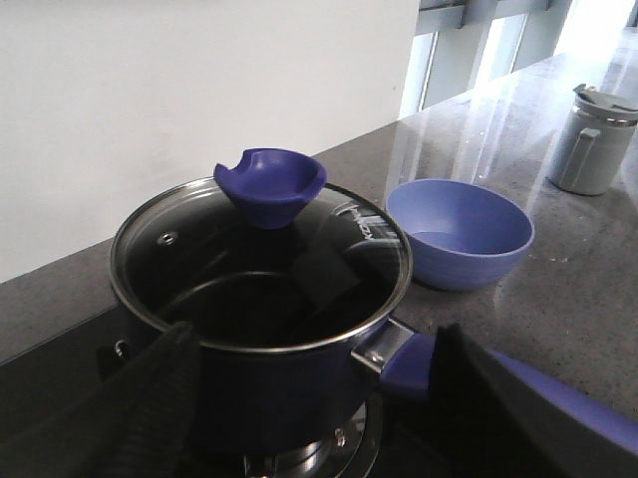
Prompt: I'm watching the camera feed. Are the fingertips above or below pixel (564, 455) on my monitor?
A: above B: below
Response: A

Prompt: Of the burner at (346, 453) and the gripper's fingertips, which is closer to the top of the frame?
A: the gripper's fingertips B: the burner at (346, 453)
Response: A

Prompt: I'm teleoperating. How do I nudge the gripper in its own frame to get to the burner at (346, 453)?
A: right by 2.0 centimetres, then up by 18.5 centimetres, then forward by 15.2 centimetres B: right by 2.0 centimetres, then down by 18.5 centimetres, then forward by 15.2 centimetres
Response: B

